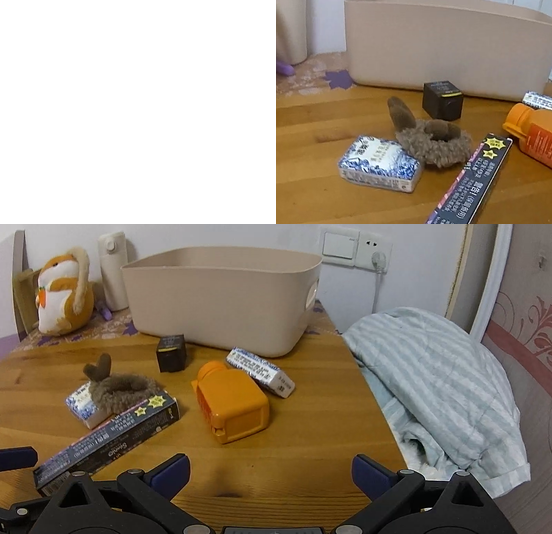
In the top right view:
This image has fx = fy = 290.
how far is the spot at pixel <479, 19> from the long dark cardboard box at <458, 210> in real life
A) 0.382 m
B) 0.225 m
=> B)
Between the spot at pixel <334, 160> and the long dark cardboard box at <458, 210>, which is further from where the shot was taken?
A) the spot at pixel <334, 160>
B) the long dark cardboard box at <458, 210>
=> A)
What is the distance between the camera and the spot at pixel <306, 33>?
A) 1.205 m
B) 0.797 m
C) 0.527 m
D) 0.349 m
=> C)
